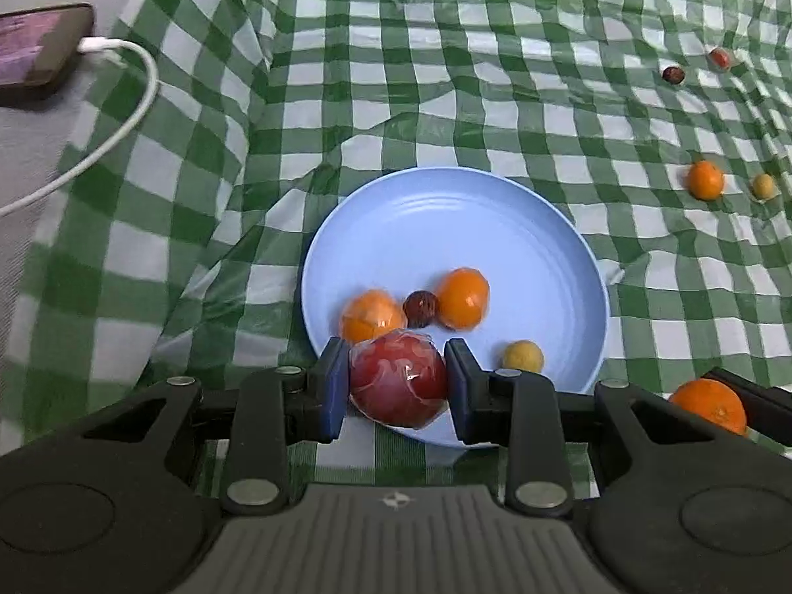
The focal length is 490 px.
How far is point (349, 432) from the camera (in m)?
0.267
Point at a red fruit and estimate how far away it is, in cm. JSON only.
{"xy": [398, 374], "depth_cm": 13.2}
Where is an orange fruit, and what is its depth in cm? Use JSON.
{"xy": [709, 399], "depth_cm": 14.9}
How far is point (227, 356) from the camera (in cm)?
28.5
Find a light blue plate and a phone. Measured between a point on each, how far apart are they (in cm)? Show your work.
Light blue plate: at (405, 229), depth ≈ 34.8 cm
Phone: at (6, 59), depth ≈ 18.8 cm
Gap across the image ≈ 23.4 cm
Depth gap = 34.8 − 18.8 = 16.0 cm
Distance = √(gap across the image² + depth gap²) = √(23.4² + 16.0²) = 28.3 cm
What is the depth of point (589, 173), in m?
0.412
